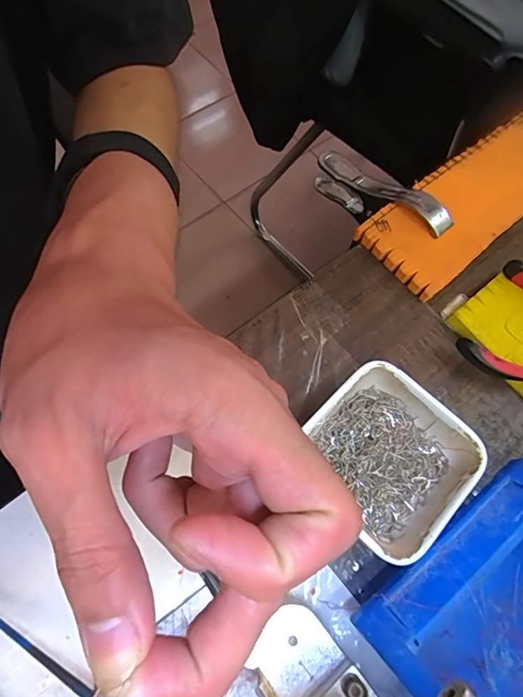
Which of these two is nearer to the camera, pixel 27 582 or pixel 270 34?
pixel 27 582

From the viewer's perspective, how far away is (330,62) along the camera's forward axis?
65.5 cm

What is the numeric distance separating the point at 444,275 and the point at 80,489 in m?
0.26

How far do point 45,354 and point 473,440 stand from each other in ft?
0.68

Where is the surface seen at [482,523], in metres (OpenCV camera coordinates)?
(0.106, 0.084, 0.214)

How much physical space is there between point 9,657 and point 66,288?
19.4 cm

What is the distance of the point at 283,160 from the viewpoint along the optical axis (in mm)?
915

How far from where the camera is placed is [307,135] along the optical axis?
84.5 cm

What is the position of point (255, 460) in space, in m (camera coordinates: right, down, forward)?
(-0.001, 0.026, 0.105)

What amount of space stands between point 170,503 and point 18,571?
152mm

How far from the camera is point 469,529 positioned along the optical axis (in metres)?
0.21

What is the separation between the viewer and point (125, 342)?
114mm

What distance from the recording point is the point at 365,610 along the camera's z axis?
7.85 inches

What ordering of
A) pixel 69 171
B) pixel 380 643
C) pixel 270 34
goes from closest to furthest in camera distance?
pixel 380 643 < pixel 69 171 < pixel 270 34

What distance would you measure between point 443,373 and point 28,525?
25.2 cm

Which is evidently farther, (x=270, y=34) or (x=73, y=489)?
(x=270, y=34)

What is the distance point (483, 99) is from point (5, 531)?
60.7 cm

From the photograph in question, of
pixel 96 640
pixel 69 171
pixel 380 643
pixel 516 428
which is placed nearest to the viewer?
pixel 96 640

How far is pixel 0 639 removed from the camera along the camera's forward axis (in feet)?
0.71

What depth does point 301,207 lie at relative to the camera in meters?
1.15

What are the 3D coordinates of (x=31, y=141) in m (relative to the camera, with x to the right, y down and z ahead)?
(-0.138, -0.124, 0.267)

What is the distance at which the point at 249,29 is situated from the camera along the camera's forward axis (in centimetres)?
63.1

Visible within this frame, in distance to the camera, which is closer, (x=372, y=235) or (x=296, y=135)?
(x=372, y=235)
